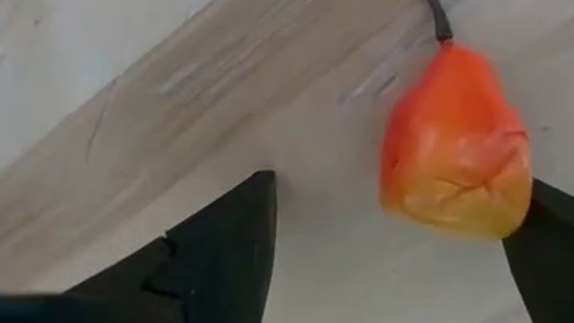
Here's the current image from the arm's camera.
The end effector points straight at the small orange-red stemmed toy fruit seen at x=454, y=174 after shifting 0.010 meters to the right and 0.013 meters up.
